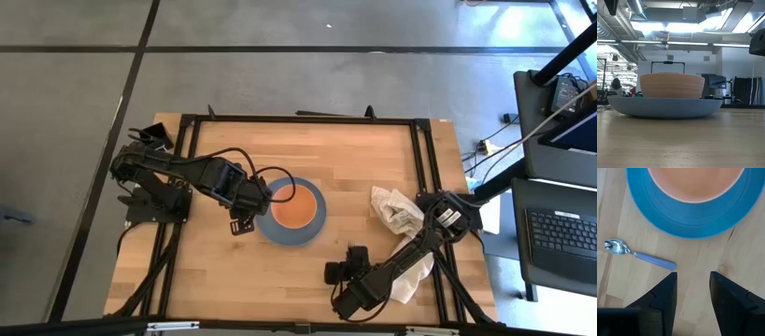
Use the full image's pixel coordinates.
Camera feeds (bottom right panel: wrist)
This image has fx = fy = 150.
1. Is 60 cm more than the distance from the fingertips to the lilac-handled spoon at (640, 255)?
Yes.
